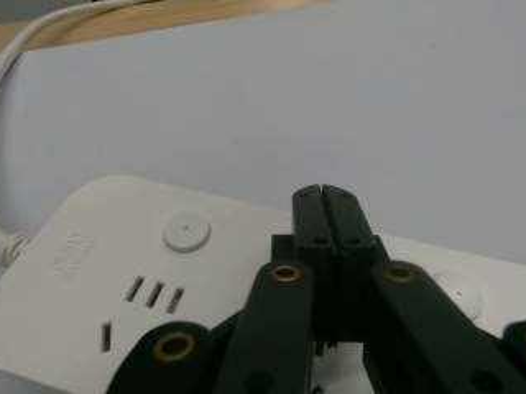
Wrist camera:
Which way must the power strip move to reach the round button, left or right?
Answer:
right
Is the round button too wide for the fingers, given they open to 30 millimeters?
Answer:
no
